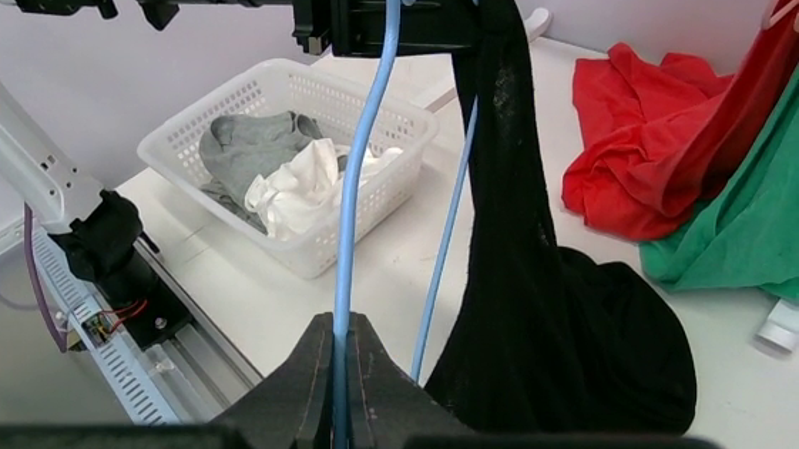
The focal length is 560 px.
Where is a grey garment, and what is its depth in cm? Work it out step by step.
Location: (244, 148)
Opposite edges: (214, 179), (282, 114)
Size in pixels = sqrt((282 - 214)^2 + (179 - 114)^2) = 94 px
Real size ≈ 12.5 cm
Depth = focal length * real size / size in pixels = 560 * 12.5 / 94 = 74.5 cm
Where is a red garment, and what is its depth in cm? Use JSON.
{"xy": [667, 130], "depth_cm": 58.1}
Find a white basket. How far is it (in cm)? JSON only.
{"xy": [275, 87], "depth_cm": 83.8}
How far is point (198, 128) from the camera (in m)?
0.795
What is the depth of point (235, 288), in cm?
68.2
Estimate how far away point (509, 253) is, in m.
0.314
